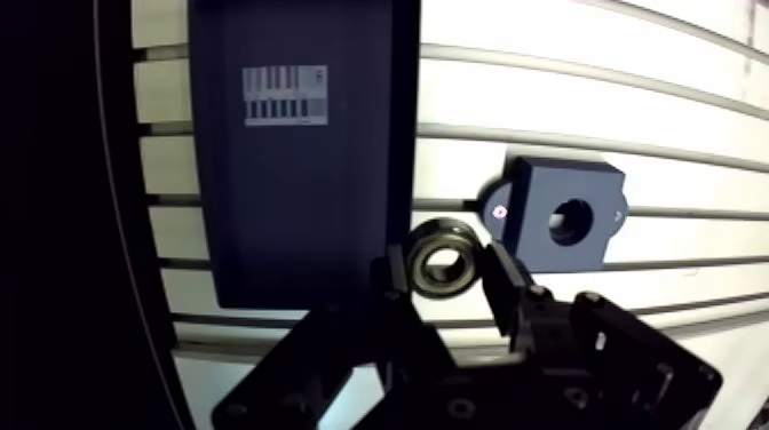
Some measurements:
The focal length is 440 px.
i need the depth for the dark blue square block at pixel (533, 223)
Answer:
0.269 m from the camera.
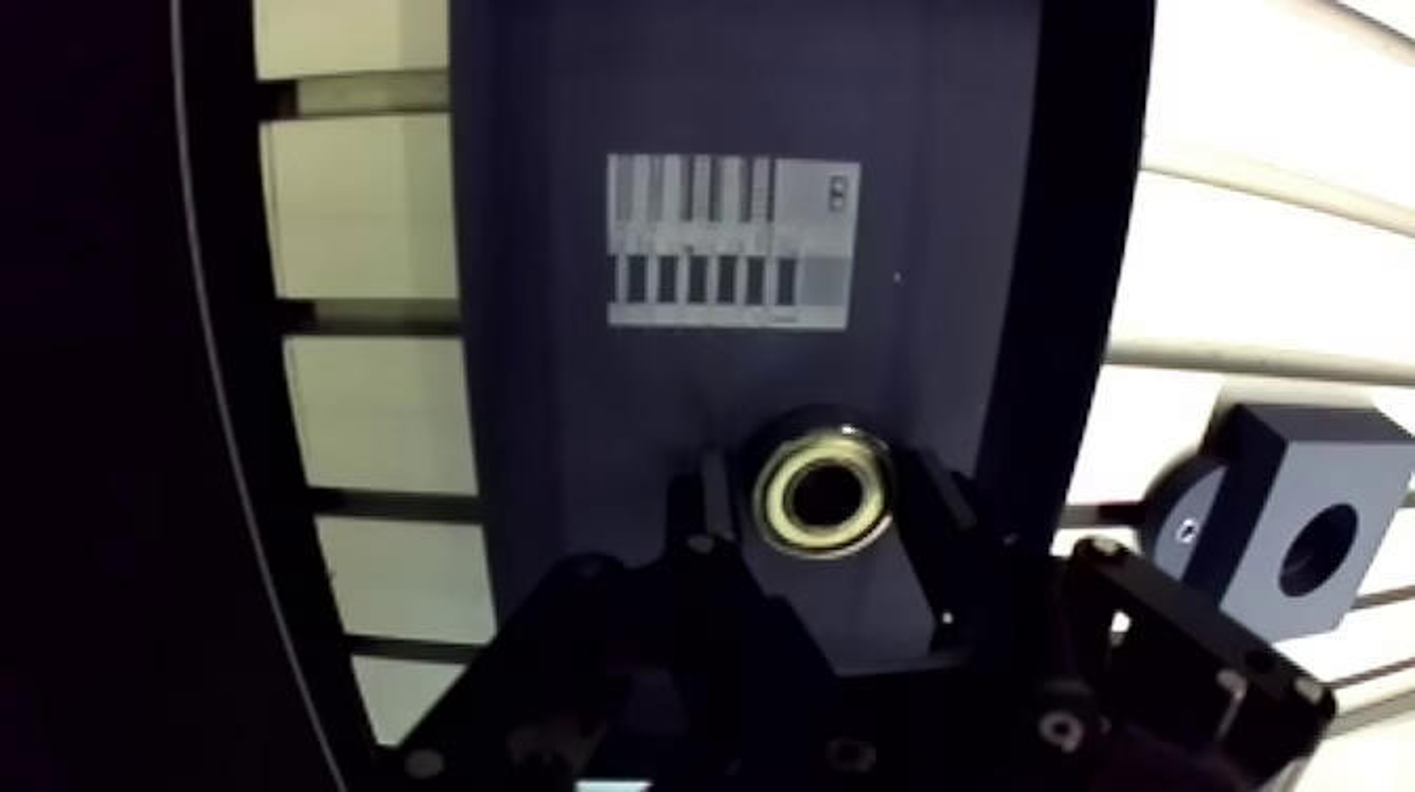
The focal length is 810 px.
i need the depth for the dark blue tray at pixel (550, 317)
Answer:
0.164 m from the camera.
